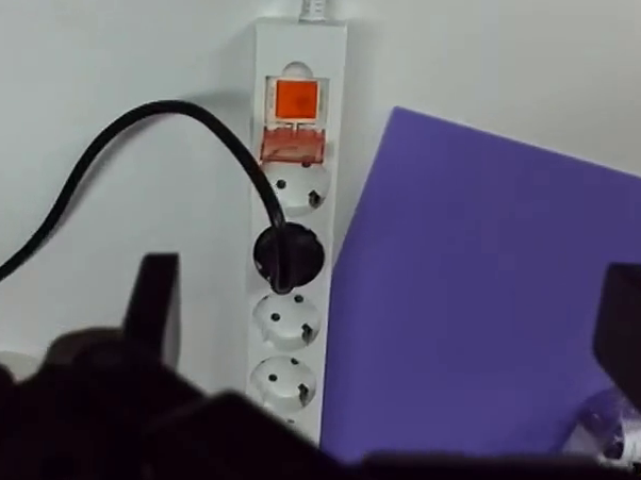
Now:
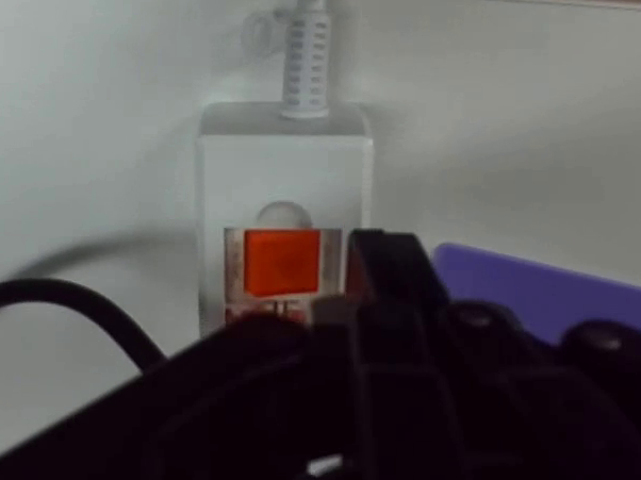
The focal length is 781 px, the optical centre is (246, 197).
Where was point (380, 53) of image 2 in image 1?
out of view
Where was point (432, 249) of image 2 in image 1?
[387, 109]
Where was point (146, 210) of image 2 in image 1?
[223, 78]
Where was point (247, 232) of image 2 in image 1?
[278, 81]
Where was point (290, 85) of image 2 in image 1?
[305, 2]
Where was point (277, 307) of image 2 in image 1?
[293, 126]
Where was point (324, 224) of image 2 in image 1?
[319, 76]
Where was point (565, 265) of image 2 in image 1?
[469, 124]
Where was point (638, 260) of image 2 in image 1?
[513, 122]
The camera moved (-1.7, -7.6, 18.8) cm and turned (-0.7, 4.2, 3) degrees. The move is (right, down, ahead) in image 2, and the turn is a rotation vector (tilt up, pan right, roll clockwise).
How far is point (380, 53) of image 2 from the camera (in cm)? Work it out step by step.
Same point in image 1: out of view, so can't triangulate
Depth ≈ 24.0 cm
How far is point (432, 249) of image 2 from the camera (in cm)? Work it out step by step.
Same point in image 1: (387, 109)
Lens distortion: small
Without the rotation = (387, 109) rotated by (0.7, -4.2, -3) degrees = (324, 95)
Parallax in y = 95 - 249 = -154 px
Pixels from centre = 95 - 197 = -102 px
Depth = (focal length * move down - pixels from centre * move ahead) / parallax = (781 * (-7.6) - (-102) * 18.8) / (-154) = (-5935.6 - (-1917.6)) / (-154) = -4018 / (-154) = 26.1 cm
